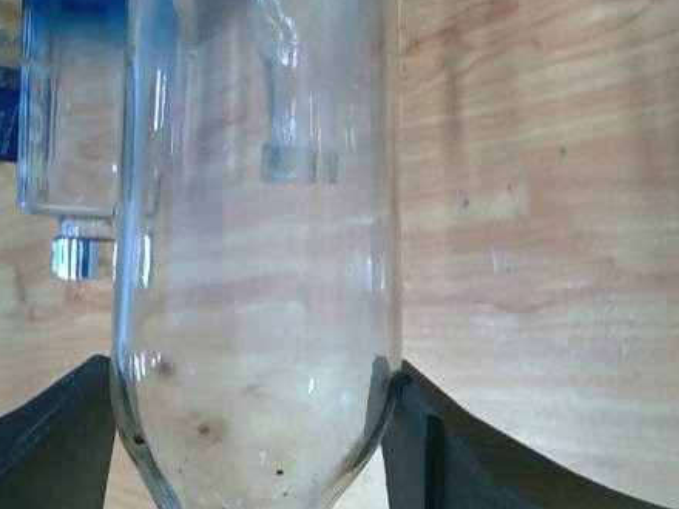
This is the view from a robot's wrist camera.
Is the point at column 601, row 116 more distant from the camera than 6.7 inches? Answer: yes
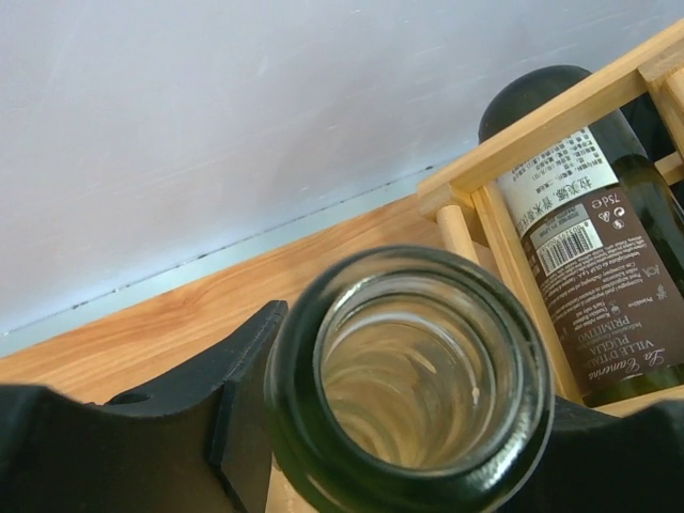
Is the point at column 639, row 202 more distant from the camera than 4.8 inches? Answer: yes
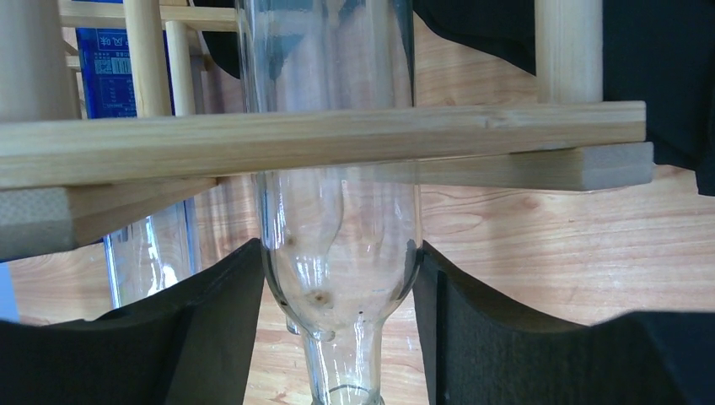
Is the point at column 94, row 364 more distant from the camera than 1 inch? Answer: yes
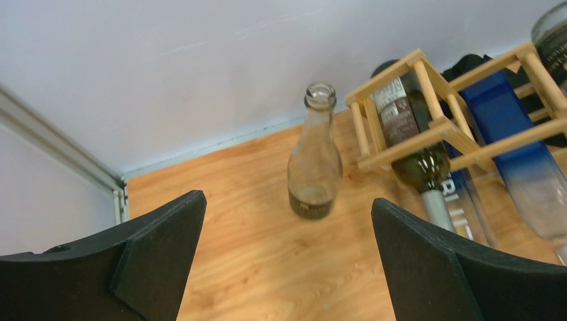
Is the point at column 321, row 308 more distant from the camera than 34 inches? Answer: no
